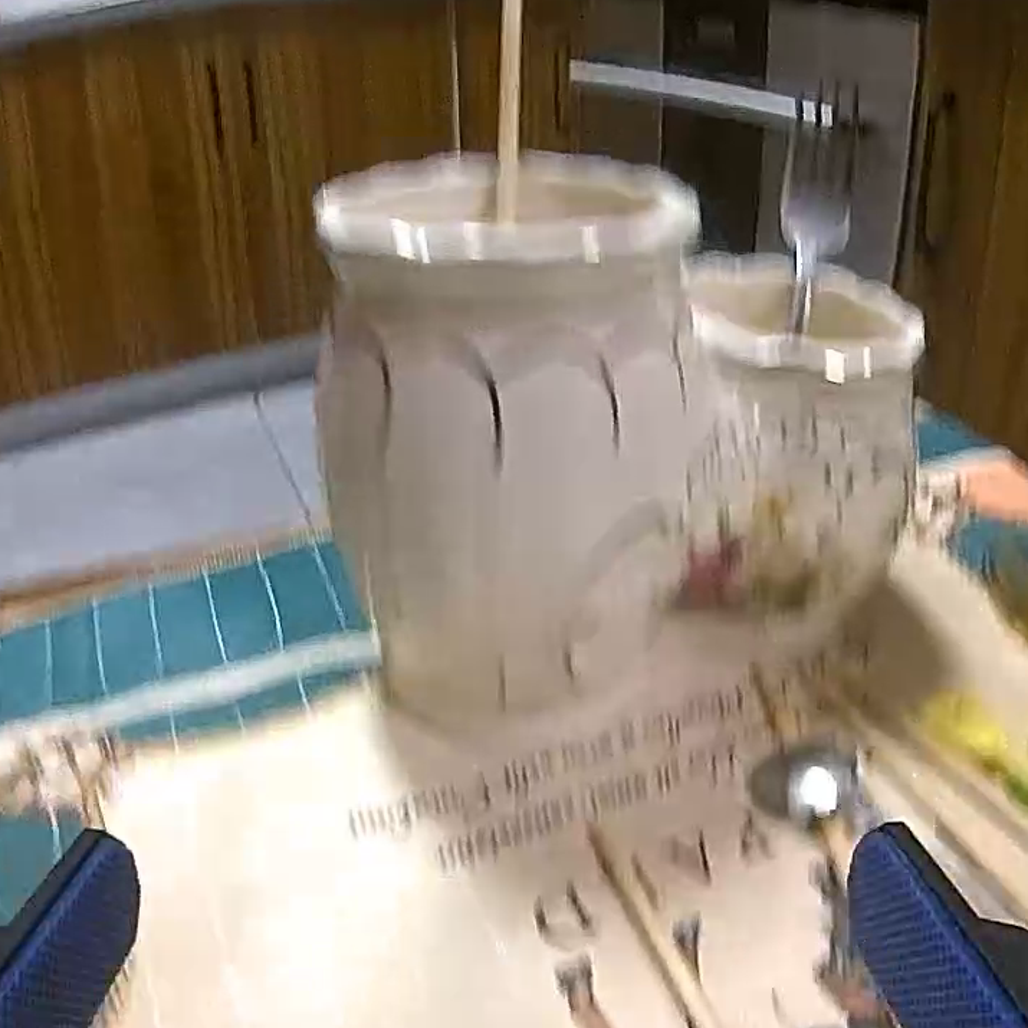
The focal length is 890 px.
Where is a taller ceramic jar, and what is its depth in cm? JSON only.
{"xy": [508, 377], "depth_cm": 16.6}
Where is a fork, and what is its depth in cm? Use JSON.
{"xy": [820, 155], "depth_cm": 24.9}
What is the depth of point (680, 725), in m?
0.237
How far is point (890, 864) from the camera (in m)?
0.098
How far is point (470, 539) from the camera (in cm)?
18.3
